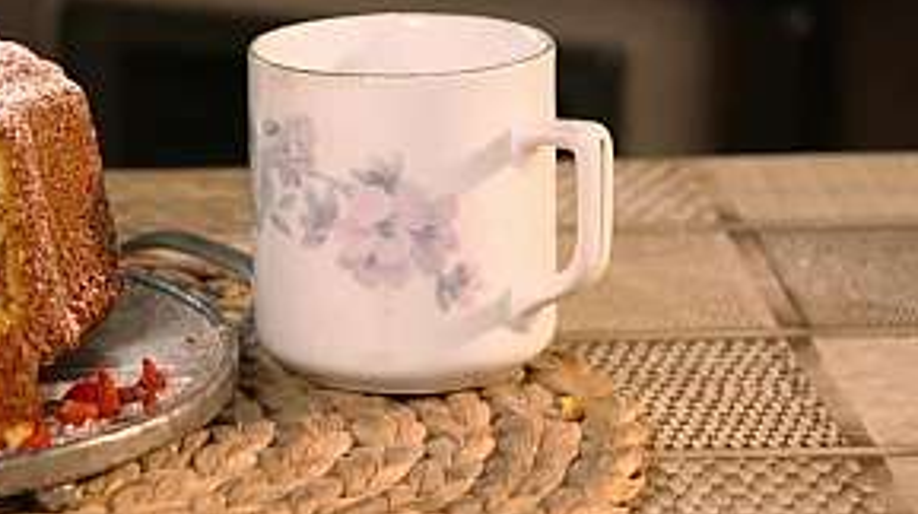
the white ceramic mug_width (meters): 0.1
